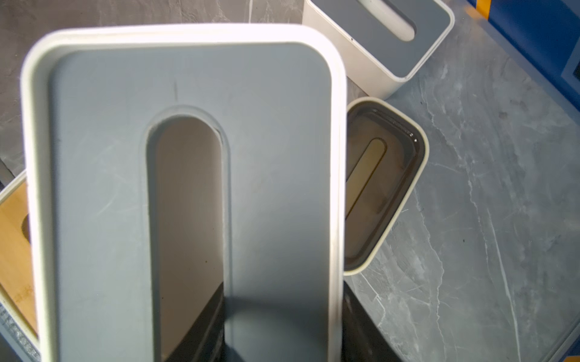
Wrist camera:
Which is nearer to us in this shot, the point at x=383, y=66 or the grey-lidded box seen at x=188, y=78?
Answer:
The grey-lidded box seen at x=188, y=78, it seems.
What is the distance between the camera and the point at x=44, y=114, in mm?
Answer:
About 78 millimeters.
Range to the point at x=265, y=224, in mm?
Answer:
The point at x=265, y=224 sits about 83 millimeters away.
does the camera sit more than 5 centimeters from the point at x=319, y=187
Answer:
Yep
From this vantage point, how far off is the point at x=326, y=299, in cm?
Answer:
8.5 centimeters.
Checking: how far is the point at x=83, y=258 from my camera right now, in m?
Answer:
Around 0.083 meters.
